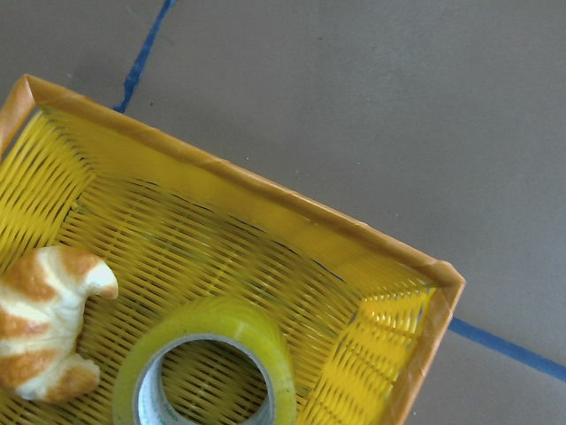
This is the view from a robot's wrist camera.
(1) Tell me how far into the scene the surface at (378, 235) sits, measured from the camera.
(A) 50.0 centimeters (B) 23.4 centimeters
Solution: (B)
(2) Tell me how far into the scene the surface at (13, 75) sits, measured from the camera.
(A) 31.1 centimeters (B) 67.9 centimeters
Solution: (A)
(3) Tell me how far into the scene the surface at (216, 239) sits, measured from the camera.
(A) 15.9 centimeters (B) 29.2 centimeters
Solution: (B)
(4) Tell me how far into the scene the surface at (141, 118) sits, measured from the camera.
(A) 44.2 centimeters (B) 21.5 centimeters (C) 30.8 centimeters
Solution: (C)
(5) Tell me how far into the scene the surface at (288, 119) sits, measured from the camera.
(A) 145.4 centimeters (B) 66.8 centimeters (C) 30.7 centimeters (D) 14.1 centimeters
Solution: (C)
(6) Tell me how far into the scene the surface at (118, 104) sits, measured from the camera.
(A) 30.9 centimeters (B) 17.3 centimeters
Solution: (A)
